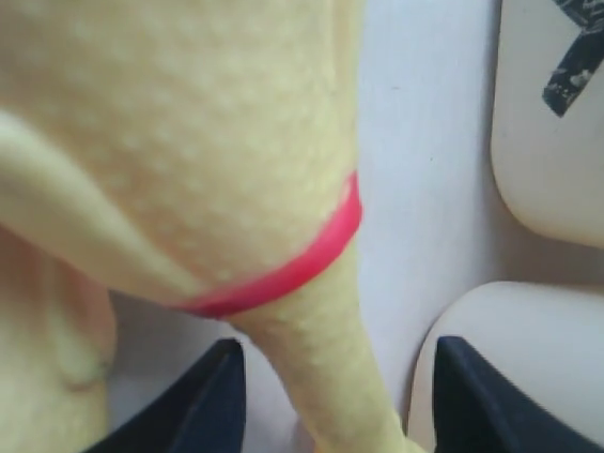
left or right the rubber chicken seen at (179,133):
left
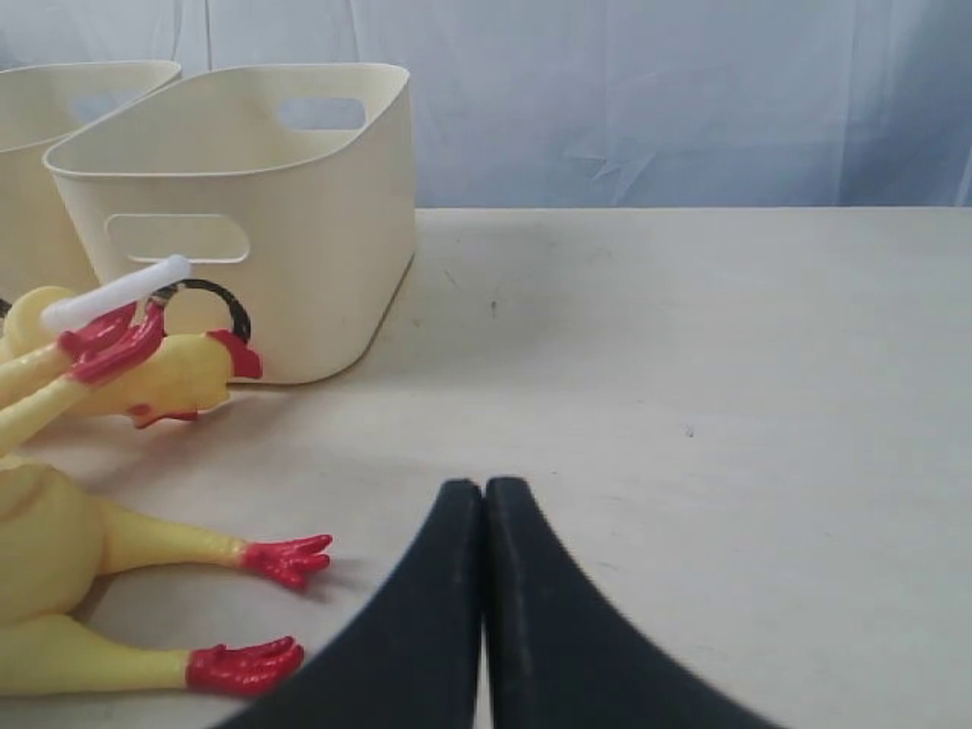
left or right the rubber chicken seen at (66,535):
left
